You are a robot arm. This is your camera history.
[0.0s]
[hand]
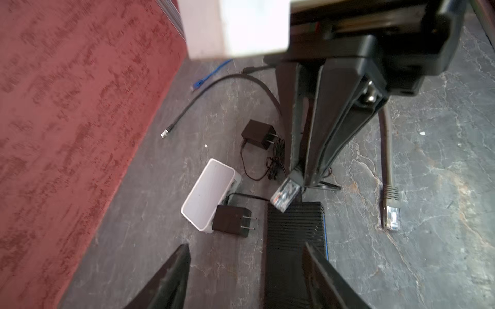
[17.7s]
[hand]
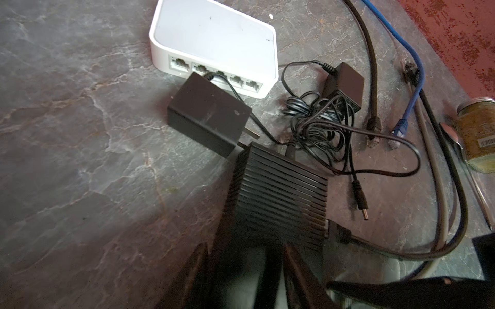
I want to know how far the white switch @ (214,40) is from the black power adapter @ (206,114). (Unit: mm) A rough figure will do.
68 millimeters
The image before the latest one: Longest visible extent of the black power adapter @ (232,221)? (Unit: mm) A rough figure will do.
54 millimeters
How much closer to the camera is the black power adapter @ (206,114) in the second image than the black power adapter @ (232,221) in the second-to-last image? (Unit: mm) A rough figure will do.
130 millimeters
